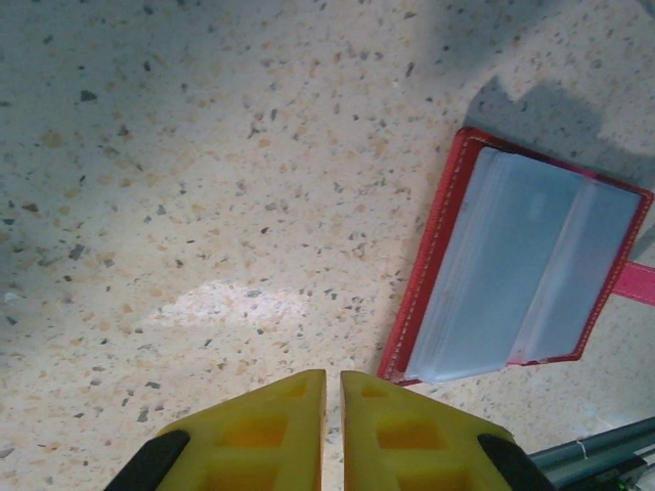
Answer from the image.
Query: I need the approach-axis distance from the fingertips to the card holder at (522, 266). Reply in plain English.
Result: About 78 millimetres along the axis.
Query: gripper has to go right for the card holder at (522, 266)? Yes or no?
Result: Yes
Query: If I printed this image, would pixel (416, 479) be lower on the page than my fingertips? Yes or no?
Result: Yes.
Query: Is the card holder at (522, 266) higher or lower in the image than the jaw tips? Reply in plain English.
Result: The card holder at (522, 266) is higher in the image.
